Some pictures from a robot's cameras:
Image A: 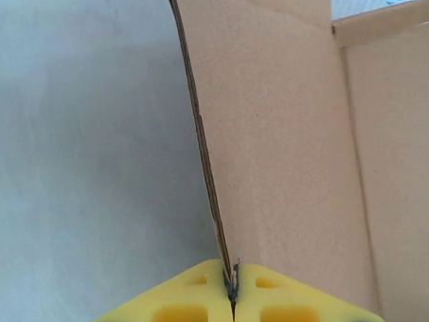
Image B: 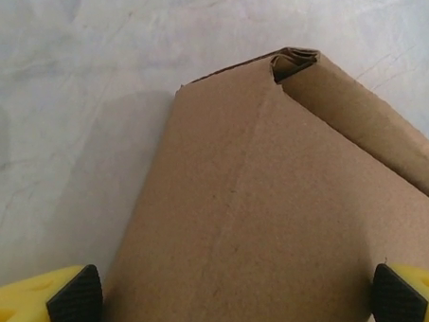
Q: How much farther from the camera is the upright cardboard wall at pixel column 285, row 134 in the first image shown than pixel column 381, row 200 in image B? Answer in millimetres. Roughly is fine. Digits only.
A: 69
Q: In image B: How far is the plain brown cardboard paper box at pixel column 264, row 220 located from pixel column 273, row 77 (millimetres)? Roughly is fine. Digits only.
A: 31
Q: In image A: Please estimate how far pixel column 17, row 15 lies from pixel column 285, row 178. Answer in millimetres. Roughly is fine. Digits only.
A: 139
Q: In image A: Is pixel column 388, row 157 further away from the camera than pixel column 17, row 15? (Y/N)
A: Y.
